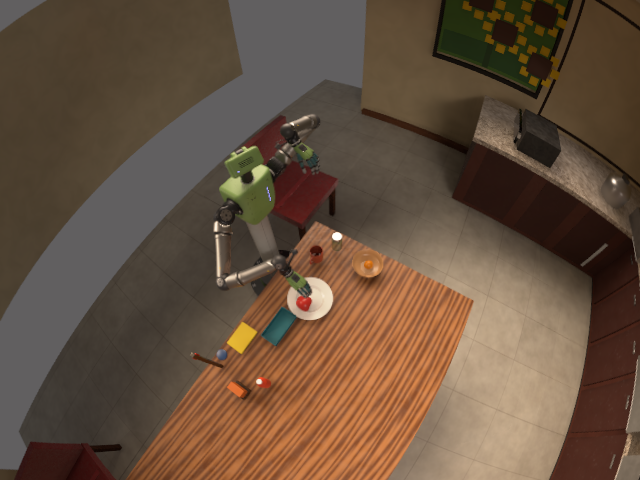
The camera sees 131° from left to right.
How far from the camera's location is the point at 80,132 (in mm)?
2805

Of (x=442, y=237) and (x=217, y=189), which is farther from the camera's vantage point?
(x=217, y=189)

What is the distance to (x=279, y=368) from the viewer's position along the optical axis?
147.6 cm

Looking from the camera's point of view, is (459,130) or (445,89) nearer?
(445,89)

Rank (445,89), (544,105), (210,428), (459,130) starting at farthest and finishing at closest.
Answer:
(459,130) → (445,89) → (544,105) → (210,428)

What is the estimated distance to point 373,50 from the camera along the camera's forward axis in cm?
311.1

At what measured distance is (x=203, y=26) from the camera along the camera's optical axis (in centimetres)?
363.4

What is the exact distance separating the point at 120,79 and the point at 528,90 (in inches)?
215.09

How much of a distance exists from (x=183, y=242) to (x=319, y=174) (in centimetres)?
166.8

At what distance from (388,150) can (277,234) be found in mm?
1881

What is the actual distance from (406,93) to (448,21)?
1.265m

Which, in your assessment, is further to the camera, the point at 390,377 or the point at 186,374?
the point at 186,374

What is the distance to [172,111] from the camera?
4.148m

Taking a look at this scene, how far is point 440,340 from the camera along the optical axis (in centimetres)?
151.5

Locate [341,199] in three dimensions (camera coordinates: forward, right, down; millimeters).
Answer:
(3093, 239, -451)

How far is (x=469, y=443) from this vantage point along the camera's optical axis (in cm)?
169.3

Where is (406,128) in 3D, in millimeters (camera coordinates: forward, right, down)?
(3771, 1273, -1640)

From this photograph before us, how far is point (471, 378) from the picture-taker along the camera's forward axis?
2006 millimetres

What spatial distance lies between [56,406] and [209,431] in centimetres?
255.0

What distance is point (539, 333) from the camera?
213.3cm

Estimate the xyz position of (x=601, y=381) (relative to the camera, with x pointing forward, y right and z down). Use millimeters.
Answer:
(1431, 2665, 1340)

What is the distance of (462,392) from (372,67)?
156.91 inches

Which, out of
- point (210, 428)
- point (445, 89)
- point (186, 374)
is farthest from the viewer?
point (445, 89)
